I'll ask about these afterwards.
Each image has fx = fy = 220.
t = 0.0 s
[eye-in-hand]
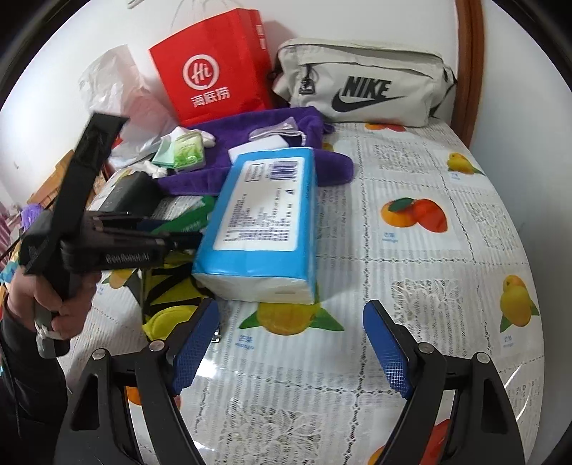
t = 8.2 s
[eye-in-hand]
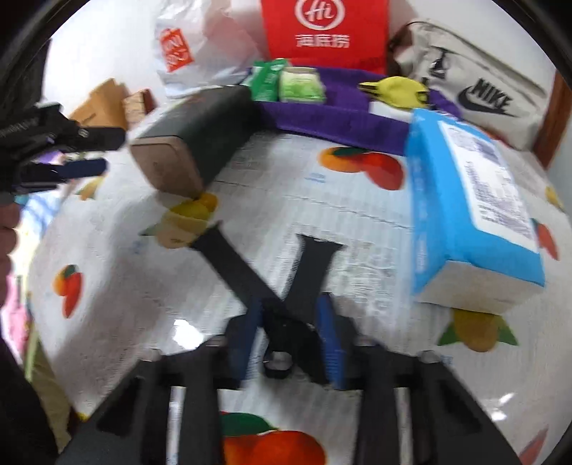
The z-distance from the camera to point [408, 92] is 17.0cm.
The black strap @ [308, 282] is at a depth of 13.4cm.
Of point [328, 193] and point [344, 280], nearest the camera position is point [344, 280].
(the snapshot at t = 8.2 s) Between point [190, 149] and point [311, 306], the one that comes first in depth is point [311, 306].
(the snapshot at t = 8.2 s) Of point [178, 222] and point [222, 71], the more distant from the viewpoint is point [222, 71].
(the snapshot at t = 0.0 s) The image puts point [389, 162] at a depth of 28.5cm.
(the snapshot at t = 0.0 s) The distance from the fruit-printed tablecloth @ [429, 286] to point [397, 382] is 13.6cm.
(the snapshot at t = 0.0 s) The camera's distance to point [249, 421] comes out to 12.8cm.
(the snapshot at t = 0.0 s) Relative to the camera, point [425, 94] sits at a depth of 28.8cm.
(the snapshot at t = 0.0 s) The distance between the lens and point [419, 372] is 6.0cm.
